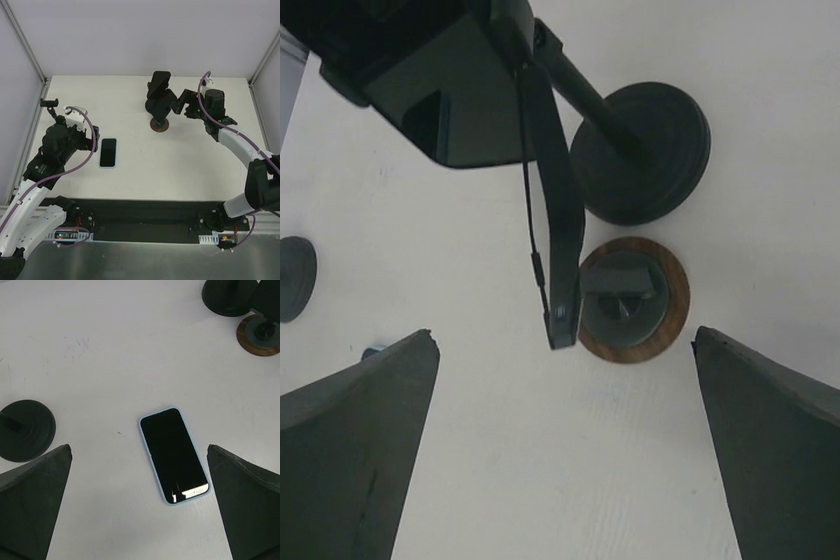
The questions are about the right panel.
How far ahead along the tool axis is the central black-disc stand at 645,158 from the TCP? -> 20.1 centimeters
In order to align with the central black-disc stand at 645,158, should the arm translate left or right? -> right
